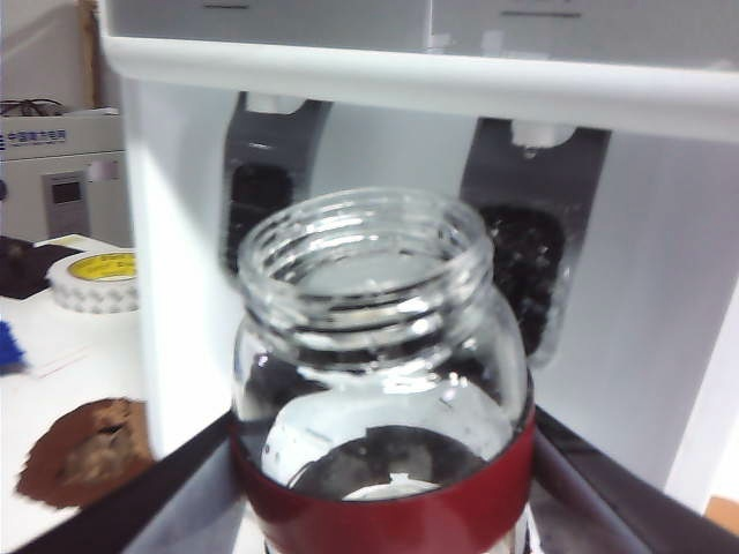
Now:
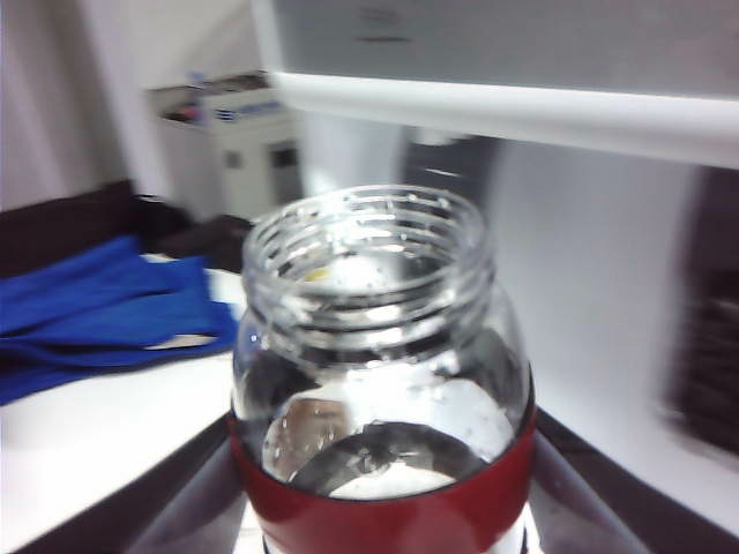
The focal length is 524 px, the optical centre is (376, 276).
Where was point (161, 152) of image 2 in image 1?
out of view
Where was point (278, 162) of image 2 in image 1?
[60, 197]
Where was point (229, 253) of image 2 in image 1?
[6, 275]
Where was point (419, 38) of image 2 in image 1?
[260, 6]
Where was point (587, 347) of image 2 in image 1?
hidden
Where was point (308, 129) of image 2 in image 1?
[136, 101]
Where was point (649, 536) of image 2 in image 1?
on the gripper
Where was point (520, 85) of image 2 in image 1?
[348, 49]
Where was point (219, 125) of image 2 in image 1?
out of view
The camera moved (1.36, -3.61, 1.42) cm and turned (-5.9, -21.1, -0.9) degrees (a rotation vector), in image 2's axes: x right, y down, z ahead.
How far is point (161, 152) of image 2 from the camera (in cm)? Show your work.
Same point in image 1: out of view, so can't triangulate
Estimated depth: about 182.8 cm
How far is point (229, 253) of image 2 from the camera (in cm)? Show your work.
Same point in image 1: (6, 275)
Lens distortion: small
With the camera's turn undone = (6, 275) rotated by (5.9, 21.1, 0.9) degrees = (243, 221)
Disparity in y = 221 - 253 = -32 px
Pixels from centre = 221 - 276 = -55 px
Depth = (focal length * move down - pixels from centre * move ahead) / disparity = (524 * (-3.61) - (-55) * 1.42) / (-32) = (-1891.64 - (-78.1)) / (-32) = -1813.54 / (-32) = 56.7 cm
